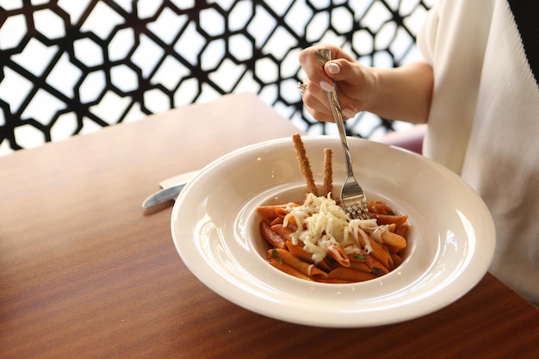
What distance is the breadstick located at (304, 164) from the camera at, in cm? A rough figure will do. 81 cm.
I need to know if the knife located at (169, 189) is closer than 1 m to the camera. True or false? True.
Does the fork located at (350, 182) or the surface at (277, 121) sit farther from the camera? The surface at (277, 121).
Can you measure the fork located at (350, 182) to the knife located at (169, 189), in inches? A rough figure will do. 7 in.
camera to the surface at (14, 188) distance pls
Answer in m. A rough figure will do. 0.88 m.
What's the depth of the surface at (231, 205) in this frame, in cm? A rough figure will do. 80 cm.
